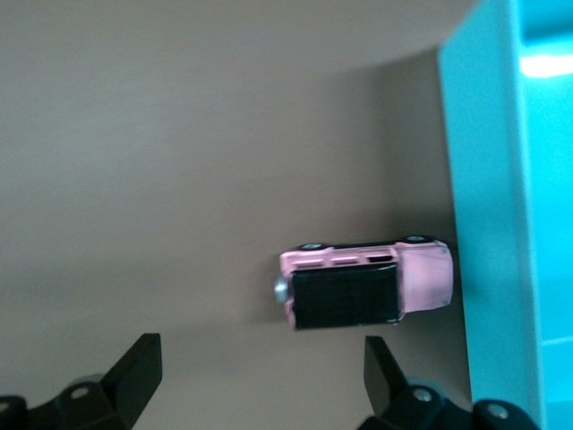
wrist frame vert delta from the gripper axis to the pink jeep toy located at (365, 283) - Up by 2.0 centimeters
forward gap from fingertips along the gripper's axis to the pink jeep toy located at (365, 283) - 2.8 centimeters
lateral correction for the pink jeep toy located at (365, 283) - Right by 5.3 centimeters
